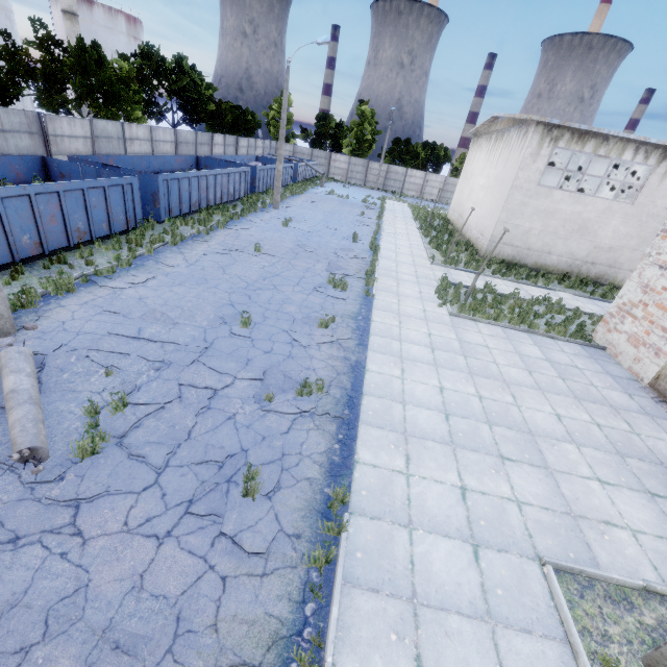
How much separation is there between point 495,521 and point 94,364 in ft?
27.2

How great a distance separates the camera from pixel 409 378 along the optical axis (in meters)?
8.74

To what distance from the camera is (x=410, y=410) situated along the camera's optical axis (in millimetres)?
7664

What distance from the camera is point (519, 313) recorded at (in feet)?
46.0

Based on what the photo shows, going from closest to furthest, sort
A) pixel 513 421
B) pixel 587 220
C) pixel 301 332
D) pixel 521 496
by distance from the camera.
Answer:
pixel 521 496, pixel 513 421, pixel 301 332, pixel 587 220

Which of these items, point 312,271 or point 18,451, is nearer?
point 18,451

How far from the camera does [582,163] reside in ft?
106

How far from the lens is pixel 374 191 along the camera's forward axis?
48938 millimetres

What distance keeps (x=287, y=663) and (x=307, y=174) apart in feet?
156

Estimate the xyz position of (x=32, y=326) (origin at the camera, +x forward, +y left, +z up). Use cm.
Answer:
(771, 695, 16)

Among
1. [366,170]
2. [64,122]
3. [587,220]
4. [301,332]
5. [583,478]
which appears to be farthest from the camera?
[366,170]

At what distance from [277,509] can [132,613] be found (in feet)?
6.56

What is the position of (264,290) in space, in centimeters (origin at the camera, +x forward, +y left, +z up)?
(1195, 248, 155)

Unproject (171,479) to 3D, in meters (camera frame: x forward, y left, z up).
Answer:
(5.21, 2.53, -2.29)

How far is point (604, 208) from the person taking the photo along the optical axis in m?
19.8

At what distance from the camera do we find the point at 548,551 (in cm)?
528

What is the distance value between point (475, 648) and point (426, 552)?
3.65ft

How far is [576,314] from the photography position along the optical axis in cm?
1505

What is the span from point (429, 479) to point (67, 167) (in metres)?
18.4

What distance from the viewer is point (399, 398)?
7.96m

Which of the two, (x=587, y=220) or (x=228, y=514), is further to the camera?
(x=587, y=220)

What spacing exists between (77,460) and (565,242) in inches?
1005
